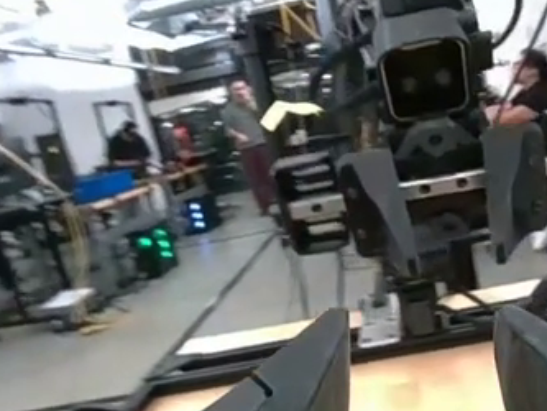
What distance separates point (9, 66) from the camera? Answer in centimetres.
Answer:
530.4 centimetres.
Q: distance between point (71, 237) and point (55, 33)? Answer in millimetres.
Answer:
2033 millimetres.
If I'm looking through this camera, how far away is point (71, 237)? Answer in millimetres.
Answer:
4498 millimetres.
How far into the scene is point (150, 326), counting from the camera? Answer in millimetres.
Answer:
3674 millimetres.
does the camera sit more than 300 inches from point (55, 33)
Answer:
Nope.
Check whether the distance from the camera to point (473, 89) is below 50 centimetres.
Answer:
Yep.
